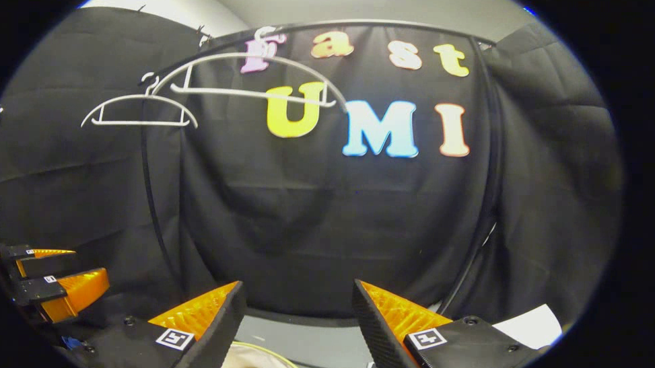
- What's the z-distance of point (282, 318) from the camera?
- 97.2 cm
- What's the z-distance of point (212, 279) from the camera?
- 96.0 cm
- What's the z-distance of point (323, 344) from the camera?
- 79.9 cm
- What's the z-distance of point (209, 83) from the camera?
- 98.5 cm
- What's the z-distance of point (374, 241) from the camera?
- 92.0 cm
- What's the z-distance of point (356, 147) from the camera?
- 94.7 cm
